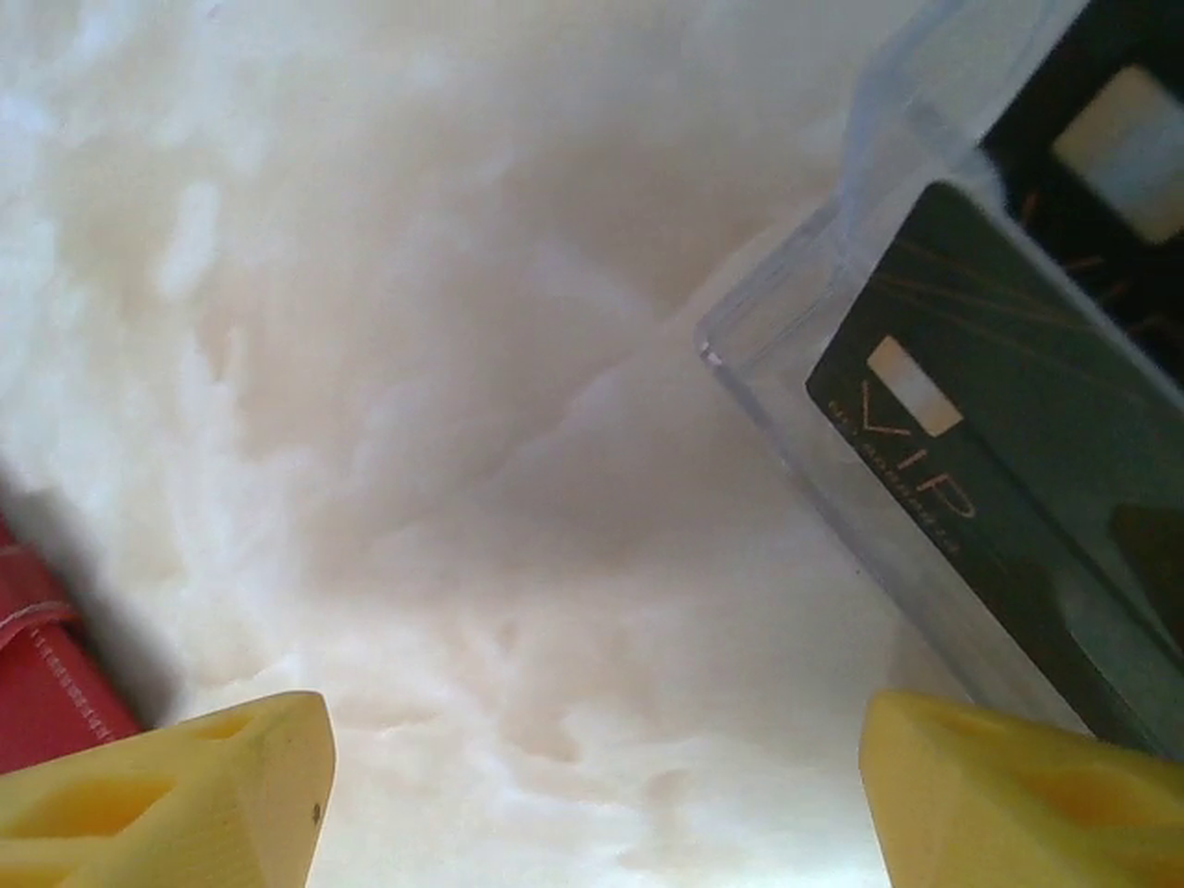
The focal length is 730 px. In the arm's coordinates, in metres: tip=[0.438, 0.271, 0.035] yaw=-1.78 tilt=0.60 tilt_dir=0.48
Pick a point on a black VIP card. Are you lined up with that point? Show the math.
Black VIP card: at (981, 457)
Where the gripper would land if lowered vertically: (655, 675)
Offset right in the picture ≈ 0.044 m
Offset up in the picture ≈ 0.035 m
Picture right, in the arm's axes = (cos(yaw), sin(yaw)) = (cos(-1.78), sin(-1.78)) = (-0.208, -0.978)
Picture up, in the arm's axes = (-sin(yaw), cos(yaw)) = (0.978, -0.208)
Move = offset right · picture right + offset up · picture up = 0.044 · (-0.208, -0.978) + 0.035 · (0.978, -0.208) = (0.025, -0.050) m
New position = tip + move = (0.438, 0.271) + (0.025, -0.050) = (0.463, 0.221) m
Length of the move = √(0.025² + (-0.050)²) = 0.056 m
Lined up (within 0.02 m)? 0.056 ≥ 0.02, so no
